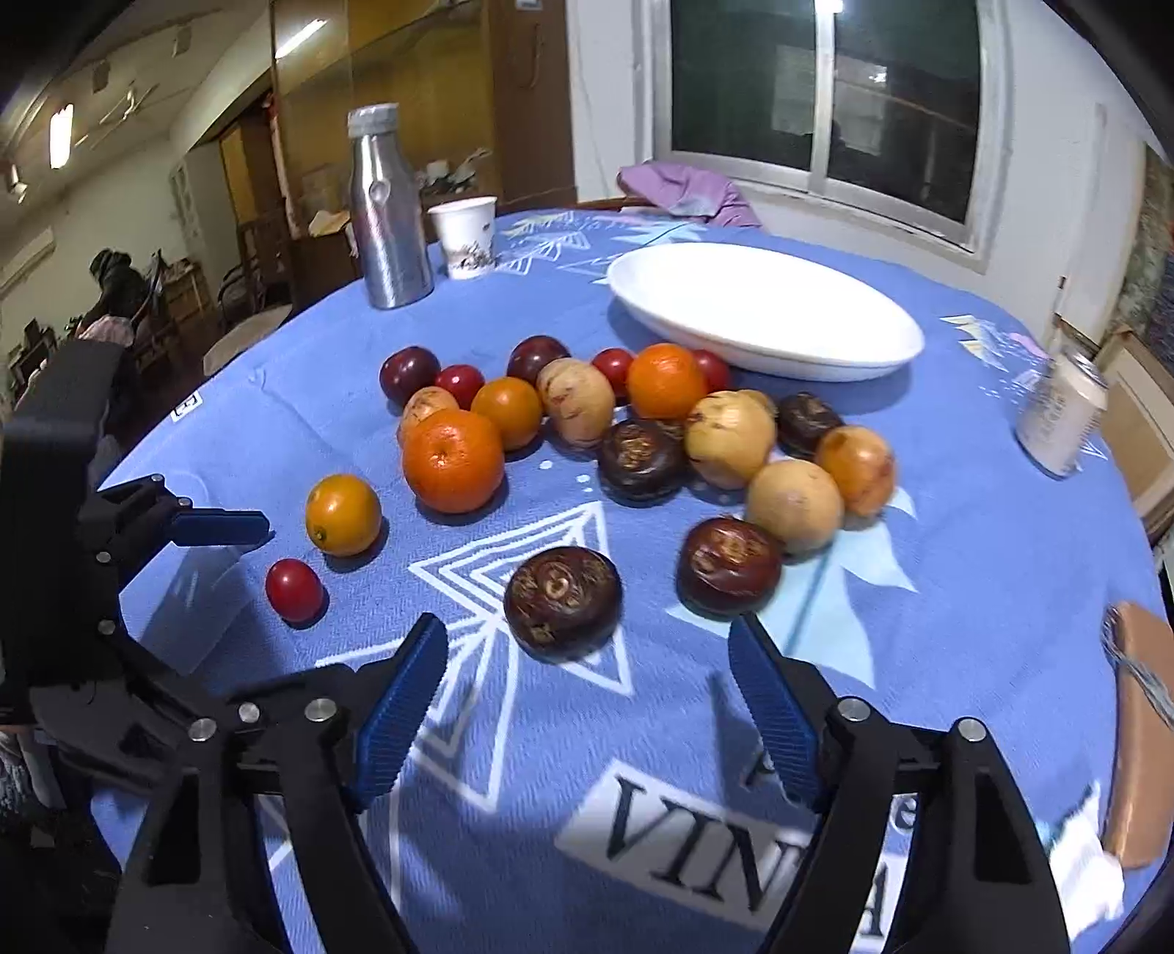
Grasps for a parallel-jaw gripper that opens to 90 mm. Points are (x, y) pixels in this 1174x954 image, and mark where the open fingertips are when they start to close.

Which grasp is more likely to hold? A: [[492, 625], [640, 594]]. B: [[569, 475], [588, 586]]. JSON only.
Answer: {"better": "A", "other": "finger_hits_object"}

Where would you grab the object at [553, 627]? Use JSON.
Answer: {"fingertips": [[481, 624], [652, 596]]}

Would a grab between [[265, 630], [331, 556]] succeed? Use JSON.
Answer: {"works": false, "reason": "blocked"}

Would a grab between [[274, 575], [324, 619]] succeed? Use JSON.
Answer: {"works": true}

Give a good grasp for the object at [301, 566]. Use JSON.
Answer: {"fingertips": [[260, 597], [339, 593]]}

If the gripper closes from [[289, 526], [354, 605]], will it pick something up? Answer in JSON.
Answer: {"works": false, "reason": "slips"}

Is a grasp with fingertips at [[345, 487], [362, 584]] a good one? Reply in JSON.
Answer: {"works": true}

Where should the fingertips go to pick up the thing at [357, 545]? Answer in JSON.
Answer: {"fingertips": [[302, 533], [413, 525]]}

